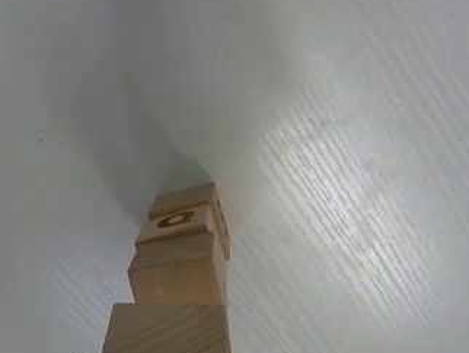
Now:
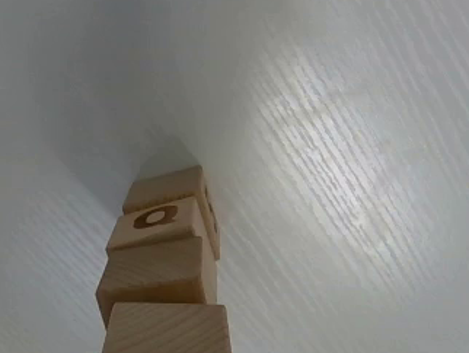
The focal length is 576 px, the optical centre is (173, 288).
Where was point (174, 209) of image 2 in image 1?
[191, 213]
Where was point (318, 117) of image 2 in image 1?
[312, 141]
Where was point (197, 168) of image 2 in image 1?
[211, 184]
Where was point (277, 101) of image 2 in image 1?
[278, 128]
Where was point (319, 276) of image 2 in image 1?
[317, 280]
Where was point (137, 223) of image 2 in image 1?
[160, 224]
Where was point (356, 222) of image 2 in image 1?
[348, 231]
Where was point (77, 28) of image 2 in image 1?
[113, 69]
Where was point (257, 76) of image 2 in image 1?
[260, 107]
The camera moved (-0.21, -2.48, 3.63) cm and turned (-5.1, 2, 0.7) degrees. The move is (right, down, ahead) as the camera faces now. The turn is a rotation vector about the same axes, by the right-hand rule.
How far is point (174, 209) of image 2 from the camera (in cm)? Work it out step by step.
In image 1: (191, 213)
Lens distortion: small
Corrected for the turn = (191, 213) rotated by (5.1, -2, -0.7) degrees = (170, 160)
Shift in y = 160 - 209 = -49 px
Pixels from centre = 160 - 288 = -128 px
Depth = (focal length * move down - pixels from centre * move ahead) / shift = (576 * (-2.48) - (-128) * 3.63) / (-49) = (-1428.48 - (-464.64)) / (-49) = -963.84 / (-49) = 19.7 cm
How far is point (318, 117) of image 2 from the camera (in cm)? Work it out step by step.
In image 1: (312, 141)
Lens distortion: small
Corrected for the turn = (312, 141) rotated by (5.1, -2, -0.7) degrees = (292, 85)
Shift in y = 85 - 117 = -32 px
Pixels from centre = 85 - 288 = -203 px
Depth = (focal length * move down - pixels from centre * move ahead) / shift = (576 * (-2.48) - (-203) * 3.63) / (-32) = (-1428.48 - (-736.89)) / (-32) = -691.59 / (-32) = 21.6 cm
